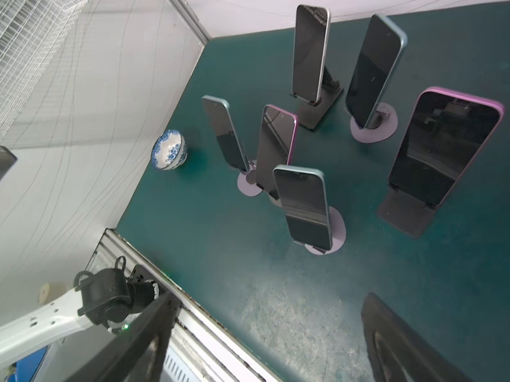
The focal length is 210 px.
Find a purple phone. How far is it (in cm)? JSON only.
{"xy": [455, 120], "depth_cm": 22.0}
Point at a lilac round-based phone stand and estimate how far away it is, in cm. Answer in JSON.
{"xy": [338, 227], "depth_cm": 39.0}
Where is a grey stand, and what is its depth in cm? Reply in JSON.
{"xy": [402, 210], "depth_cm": 35.0}
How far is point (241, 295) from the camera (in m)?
0.431
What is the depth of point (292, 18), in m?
0.615
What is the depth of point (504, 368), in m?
0.253
